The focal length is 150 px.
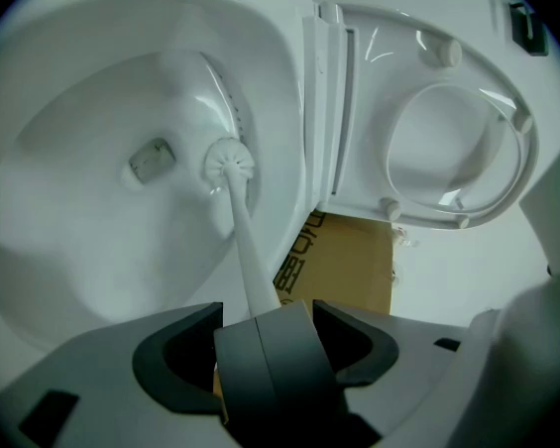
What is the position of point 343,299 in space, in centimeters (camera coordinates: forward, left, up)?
(25.4, -12.0, -14.2)

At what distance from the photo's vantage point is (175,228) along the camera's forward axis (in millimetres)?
253

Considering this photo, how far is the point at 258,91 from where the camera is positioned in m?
0.159

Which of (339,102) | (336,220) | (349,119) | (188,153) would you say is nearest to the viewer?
(339,102)

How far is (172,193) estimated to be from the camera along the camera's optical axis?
266 mm

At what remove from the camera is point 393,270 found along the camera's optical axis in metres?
0.356

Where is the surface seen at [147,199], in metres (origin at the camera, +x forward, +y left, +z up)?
(0.233, 0.261, 0.050)

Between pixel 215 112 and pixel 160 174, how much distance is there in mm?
182

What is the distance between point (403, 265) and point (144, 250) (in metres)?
0.903

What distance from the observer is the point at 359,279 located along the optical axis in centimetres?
28.2

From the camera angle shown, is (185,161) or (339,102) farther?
(185,161)

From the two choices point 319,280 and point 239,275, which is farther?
point 319,280

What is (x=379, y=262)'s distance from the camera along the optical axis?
308mm

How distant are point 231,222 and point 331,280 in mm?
233

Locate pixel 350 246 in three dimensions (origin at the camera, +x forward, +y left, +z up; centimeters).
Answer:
(33.6, -16.6, -5.2)

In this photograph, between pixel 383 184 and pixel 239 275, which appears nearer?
pixel 239 275

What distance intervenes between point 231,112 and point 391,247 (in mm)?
454

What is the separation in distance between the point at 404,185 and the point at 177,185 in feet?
1.616

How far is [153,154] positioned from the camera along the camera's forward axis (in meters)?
0.263

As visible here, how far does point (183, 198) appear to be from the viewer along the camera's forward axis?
274 mm

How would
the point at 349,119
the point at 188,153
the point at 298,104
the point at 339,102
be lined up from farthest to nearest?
1. the point at 188,153
2. the point at 349,119
3. the point at 339,102
4. the point at 298,104

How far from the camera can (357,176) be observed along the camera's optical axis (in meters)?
0.289

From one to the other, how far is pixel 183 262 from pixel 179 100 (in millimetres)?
264
